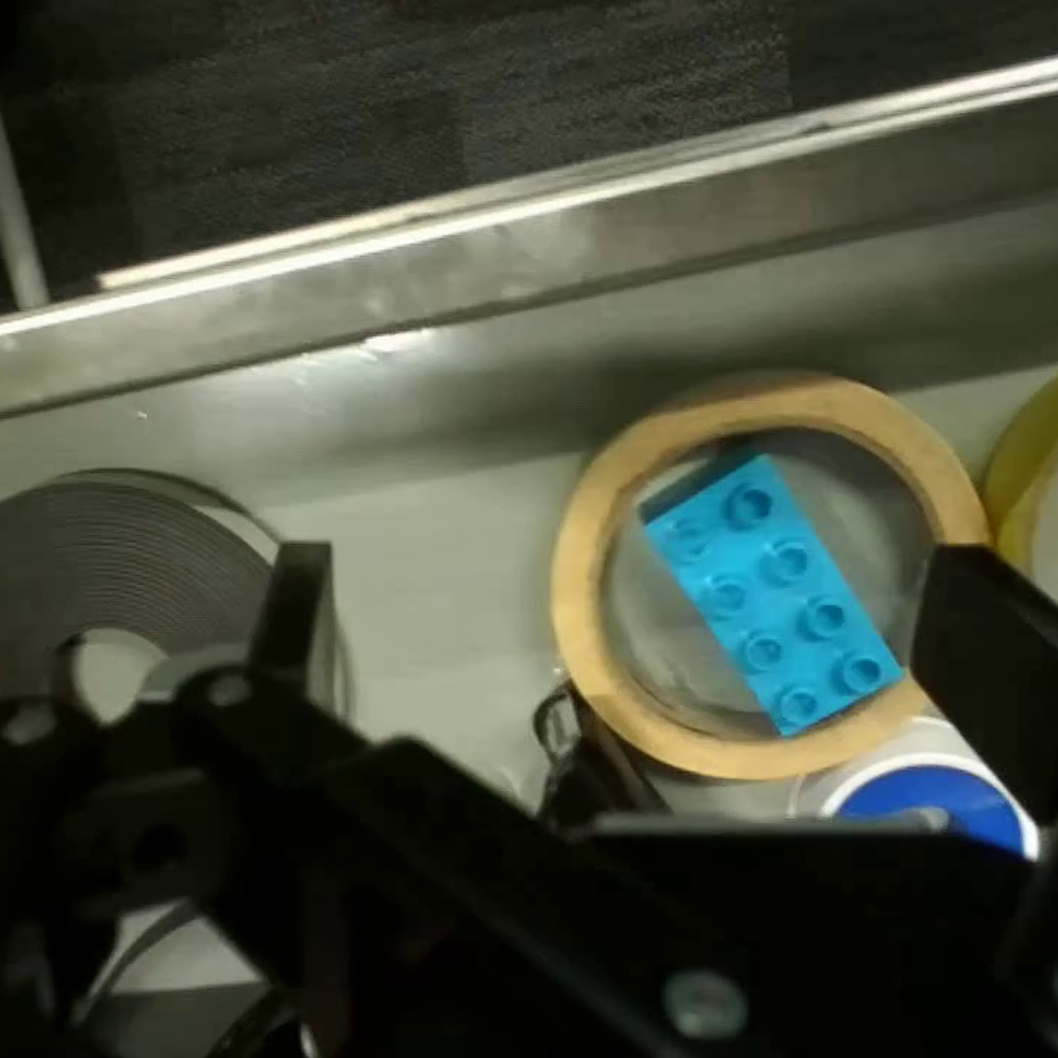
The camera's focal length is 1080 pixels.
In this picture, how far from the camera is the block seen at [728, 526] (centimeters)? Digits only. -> 26.1
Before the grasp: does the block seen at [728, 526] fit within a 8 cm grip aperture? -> yes
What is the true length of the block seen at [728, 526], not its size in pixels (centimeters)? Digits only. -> 6.4
